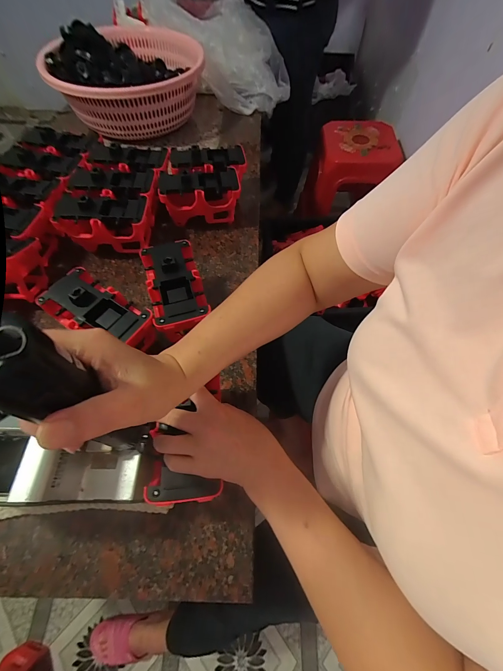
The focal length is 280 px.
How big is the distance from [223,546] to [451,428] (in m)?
0.301

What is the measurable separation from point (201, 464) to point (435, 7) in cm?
162.3

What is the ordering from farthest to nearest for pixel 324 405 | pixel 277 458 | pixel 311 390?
pixel 311 390 > pixel 324 405 > pixel 277 458

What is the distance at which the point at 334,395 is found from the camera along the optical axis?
36.6 cm

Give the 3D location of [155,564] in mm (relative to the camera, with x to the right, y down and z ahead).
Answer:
(-111, 267, 324)

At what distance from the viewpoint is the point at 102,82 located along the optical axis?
0.636m

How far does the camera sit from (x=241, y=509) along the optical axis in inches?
13.79

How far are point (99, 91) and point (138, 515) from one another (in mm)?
820

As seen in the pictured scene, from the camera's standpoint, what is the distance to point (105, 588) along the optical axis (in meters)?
0.312

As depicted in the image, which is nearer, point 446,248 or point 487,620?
point 487,620

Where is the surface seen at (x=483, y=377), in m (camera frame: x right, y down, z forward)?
(0.135, 0.025, 0.162)

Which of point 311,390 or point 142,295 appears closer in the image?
point 142,295

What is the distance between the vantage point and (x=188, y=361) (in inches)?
9.16

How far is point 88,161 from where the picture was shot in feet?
1.812

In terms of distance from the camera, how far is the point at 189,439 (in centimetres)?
28.8

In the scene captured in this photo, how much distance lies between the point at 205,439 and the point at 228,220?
1.531 ft

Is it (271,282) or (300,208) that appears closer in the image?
(271,282)

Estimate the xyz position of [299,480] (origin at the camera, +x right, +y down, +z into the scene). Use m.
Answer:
(0.048, 0.144, 0.278)

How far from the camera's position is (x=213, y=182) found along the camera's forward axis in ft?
1.756

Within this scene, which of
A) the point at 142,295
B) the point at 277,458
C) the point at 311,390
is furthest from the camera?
the point at 311,390

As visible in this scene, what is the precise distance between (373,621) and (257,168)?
0.817 metres

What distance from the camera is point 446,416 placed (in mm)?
172

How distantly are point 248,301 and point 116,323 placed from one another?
0.699ft
